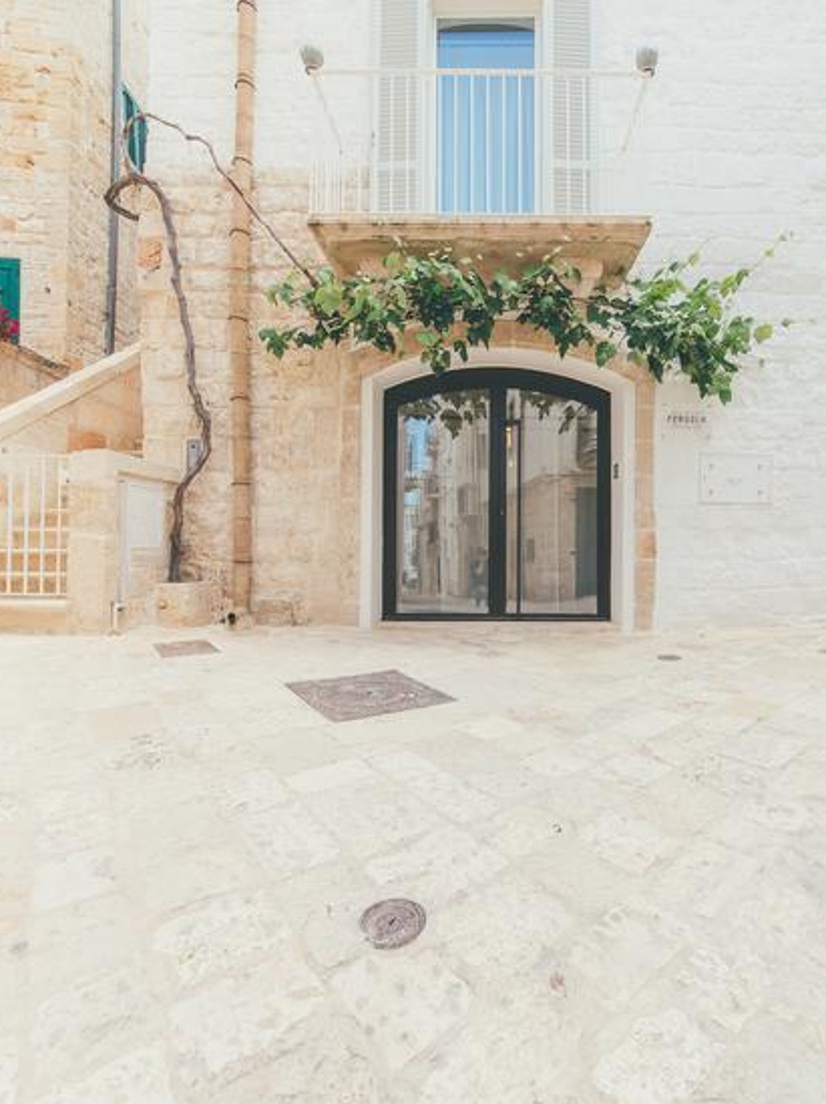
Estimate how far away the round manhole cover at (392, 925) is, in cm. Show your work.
Edges: (359, 924), (426, 924)
Actual span ≈ 15.9 cm
Span in the image = 426 − 359 = 67 px
Focal length ≈ 610 px
Depth = focal length × actual span ÷ span in the image = 610 × 15.9 ÷ 67 = 144.8 cm
